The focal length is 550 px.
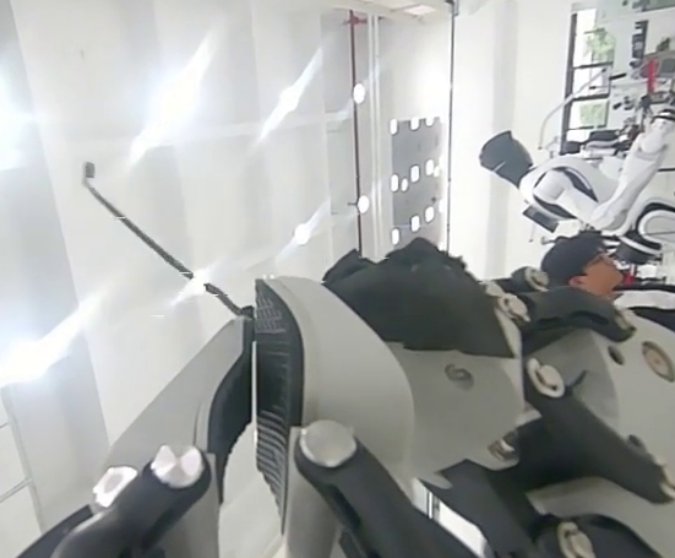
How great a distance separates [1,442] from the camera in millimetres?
3257

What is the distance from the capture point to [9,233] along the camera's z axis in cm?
352.5

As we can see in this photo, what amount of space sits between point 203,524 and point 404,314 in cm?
8.2

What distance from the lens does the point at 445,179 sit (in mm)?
7628

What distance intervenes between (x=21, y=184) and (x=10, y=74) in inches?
27.18

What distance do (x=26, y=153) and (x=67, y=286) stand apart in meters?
0.92

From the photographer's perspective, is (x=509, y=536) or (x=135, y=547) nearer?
(x=135, y=547)

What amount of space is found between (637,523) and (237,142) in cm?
561.2

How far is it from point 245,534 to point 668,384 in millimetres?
6289

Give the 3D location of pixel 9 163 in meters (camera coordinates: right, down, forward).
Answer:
(-2.193, -0.762, 3.357)

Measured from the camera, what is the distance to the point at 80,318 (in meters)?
3.75

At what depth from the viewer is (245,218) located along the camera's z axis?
5.66 metres

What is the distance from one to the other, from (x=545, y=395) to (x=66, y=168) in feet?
13.09

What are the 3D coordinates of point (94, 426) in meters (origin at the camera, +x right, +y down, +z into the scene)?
(-1.999, 1.213, 4.132)

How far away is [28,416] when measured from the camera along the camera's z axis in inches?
145.42

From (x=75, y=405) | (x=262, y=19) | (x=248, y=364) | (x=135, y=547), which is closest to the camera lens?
(x=135, y=547)

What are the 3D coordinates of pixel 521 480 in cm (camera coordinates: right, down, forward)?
(5.0, 5.8, 16.1)

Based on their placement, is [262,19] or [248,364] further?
[262,19]

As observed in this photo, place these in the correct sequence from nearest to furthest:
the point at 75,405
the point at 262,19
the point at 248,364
the point at 248,364
the point at 75,405
the point at 262,19

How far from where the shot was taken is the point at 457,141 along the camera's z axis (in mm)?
7389

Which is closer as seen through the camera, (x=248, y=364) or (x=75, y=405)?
(x=248, y=364)

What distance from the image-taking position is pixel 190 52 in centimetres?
481.5

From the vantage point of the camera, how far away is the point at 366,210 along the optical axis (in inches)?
294.66
